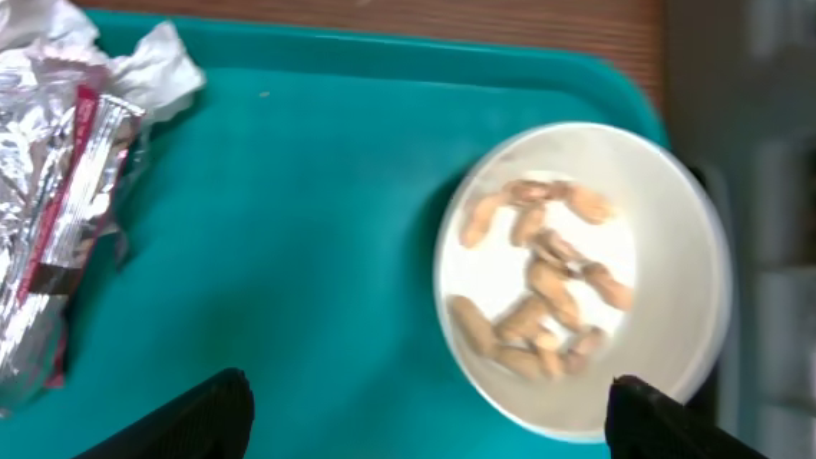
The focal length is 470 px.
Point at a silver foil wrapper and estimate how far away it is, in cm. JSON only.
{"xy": [52, 129], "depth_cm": 13.7}
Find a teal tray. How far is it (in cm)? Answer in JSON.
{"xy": [281, 211], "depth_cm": 20.2}
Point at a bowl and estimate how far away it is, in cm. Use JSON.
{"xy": [657, 244], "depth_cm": 20.7}
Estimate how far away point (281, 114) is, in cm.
20.5
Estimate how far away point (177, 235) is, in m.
0.194
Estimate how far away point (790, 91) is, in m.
0.179
